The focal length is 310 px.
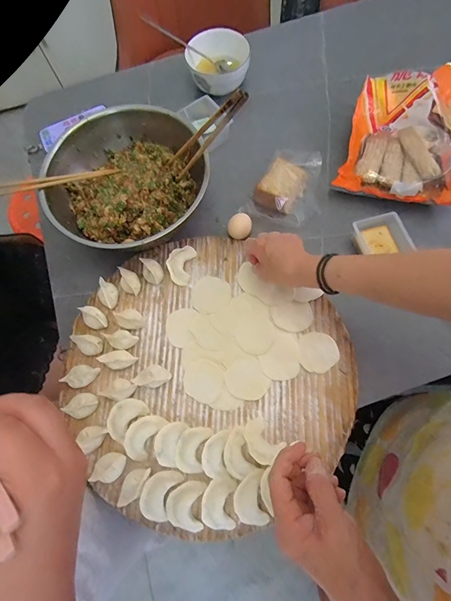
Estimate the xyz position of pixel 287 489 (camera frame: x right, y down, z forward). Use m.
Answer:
(0.052, 0.159, 0.263)

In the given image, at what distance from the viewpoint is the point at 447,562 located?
30.4 cm

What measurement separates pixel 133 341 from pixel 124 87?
65.1 centimetres

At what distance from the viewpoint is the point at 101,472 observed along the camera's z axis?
423mm

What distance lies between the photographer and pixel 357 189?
0.543 meters

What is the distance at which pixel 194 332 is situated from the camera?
0.485 m

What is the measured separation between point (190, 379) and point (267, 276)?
0.623 feet

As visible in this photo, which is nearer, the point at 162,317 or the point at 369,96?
the point at 162,317

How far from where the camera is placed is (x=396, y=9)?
0.762m

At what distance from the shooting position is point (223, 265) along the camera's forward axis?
20.57 inches

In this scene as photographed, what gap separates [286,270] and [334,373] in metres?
0.172

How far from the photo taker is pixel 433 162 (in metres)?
0.526

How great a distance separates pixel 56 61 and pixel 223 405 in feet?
6.218

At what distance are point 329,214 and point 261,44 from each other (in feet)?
1.464

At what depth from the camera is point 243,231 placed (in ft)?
1.753

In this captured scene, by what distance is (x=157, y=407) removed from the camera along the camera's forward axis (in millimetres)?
458

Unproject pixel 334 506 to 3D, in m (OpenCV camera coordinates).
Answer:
(0.086, 0.162, 0.245)

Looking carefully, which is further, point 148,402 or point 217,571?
point 217,571

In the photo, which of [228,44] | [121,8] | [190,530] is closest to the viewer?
[190,530]

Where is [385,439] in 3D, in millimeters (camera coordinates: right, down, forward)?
(291, 252, 569)

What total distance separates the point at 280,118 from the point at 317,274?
41.6 centimetres

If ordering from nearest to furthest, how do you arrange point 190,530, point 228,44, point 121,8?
1. point 190,530
2. point 228,44
3. point 121,8

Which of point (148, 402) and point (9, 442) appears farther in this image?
point (148, 402)
